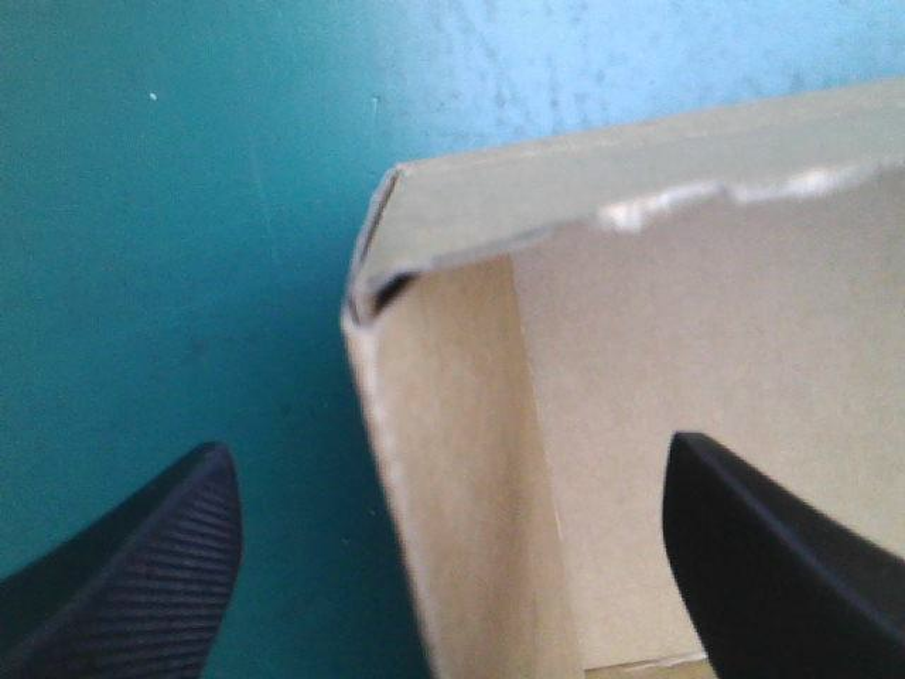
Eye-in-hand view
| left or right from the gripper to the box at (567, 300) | Right |
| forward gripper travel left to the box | 11cm |
